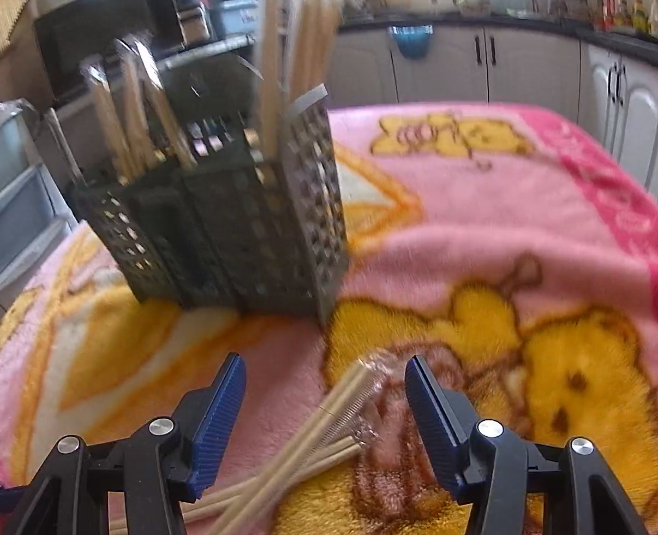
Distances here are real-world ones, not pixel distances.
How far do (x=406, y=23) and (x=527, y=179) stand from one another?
3.995 ft

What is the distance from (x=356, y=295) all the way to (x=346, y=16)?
5.911 feet

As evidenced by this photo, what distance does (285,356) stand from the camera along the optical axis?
185mm

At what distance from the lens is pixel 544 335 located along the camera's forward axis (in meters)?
0.16

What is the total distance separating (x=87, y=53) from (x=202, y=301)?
32.25 inches

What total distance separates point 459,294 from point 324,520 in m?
0.15

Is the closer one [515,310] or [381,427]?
[381,427]

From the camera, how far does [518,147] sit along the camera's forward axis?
0.34 meters

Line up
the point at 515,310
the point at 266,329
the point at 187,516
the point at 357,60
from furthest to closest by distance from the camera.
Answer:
the point at 357,60 → the point at 266,329 → the point at 515,310 → the point at 187,516

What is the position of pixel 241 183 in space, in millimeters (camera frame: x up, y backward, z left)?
(38, -146, 40)

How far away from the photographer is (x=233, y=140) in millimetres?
195

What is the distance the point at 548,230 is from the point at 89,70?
389mm

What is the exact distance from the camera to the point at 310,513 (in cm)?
11.6

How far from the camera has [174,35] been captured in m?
0.67

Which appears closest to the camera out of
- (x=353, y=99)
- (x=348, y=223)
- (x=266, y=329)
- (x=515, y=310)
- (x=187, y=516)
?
(x=187, y=516)

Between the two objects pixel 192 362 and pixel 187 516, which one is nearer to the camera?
pixel 187 516

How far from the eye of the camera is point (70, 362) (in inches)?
8.32

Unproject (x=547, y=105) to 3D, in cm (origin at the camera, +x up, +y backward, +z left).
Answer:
(67.4, -104.4, -89.8)

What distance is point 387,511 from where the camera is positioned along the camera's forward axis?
4.40 inches

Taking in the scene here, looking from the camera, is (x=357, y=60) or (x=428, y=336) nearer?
(x=428, y=336)

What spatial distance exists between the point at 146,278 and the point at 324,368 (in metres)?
0.16

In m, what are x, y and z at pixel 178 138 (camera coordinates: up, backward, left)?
(0.091, -0.204, 0.104)

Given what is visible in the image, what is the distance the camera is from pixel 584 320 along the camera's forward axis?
0.16 meters
